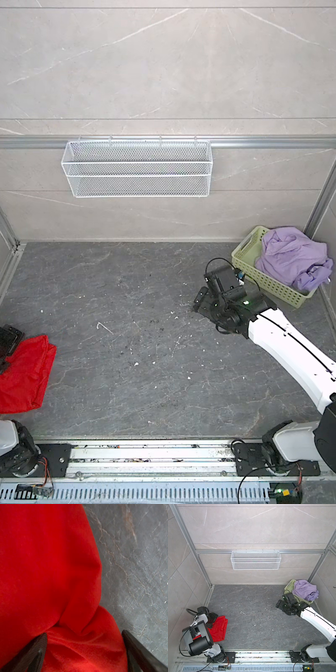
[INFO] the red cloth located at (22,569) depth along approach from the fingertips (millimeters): 12
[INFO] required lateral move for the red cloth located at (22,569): left
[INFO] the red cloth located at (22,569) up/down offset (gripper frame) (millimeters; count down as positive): -64
